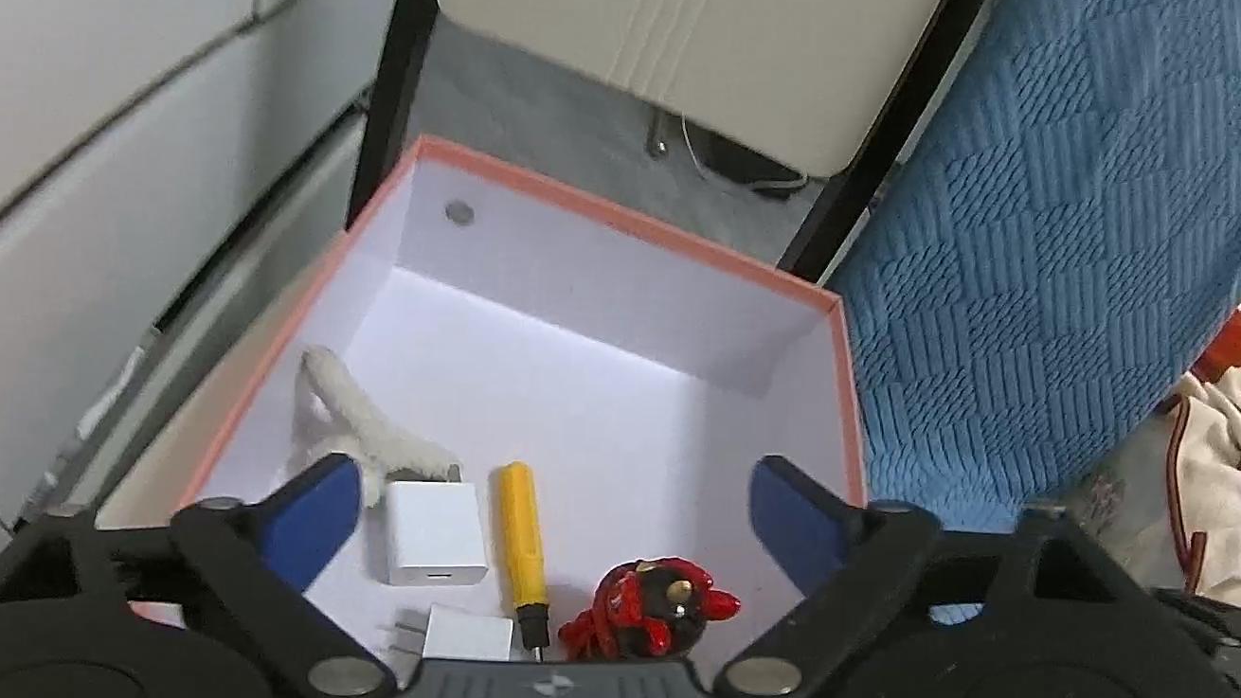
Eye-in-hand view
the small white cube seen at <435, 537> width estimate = 5 cm
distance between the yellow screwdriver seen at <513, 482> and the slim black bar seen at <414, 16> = 31 cm
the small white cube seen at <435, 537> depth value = 36 cm
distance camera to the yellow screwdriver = 42 cm
